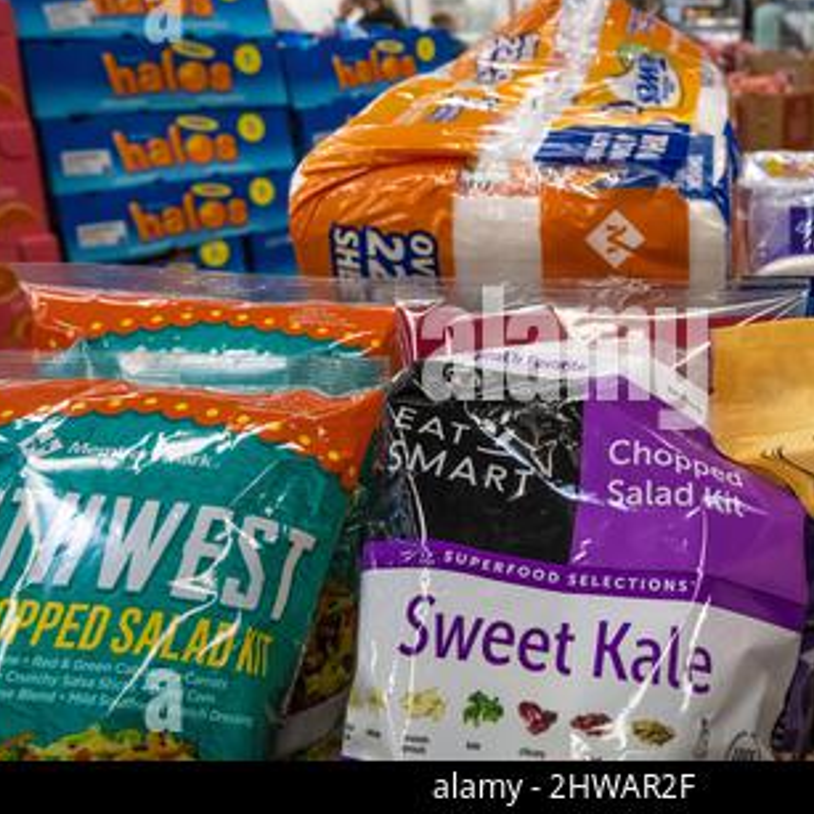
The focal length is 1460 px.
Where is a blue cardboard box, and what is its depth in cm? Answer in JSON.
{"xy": [152, 75], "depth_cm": 243.0}
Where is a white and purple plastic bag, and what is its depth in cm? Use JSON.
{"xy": [568, 574], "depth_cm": 74.2}
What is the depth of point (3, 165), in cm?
218.3
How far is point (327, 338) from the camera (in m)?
0.939
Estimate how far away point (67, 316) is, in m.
0.974
